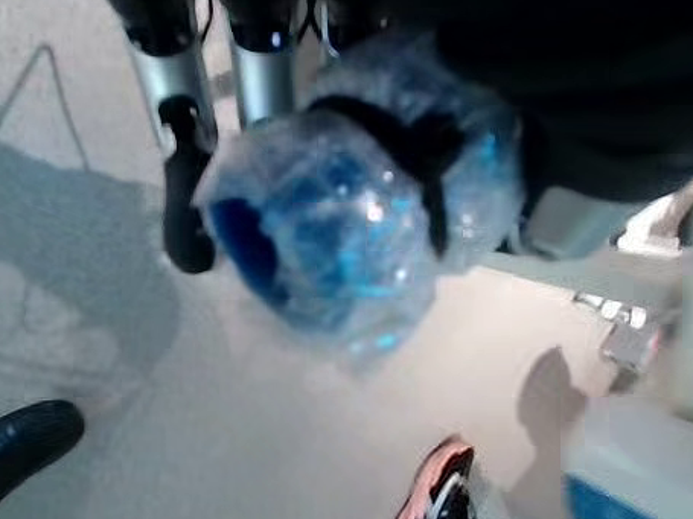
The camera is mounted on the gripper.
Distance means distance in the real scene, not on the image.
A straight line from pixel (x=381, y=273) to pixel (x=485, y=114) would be 1.1 in long.
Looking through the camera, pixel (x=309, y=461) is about 28.3 in away.
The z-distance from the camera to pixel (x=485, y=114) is 3.0 in.
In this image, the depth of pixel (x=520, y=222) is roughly 3.6 in.
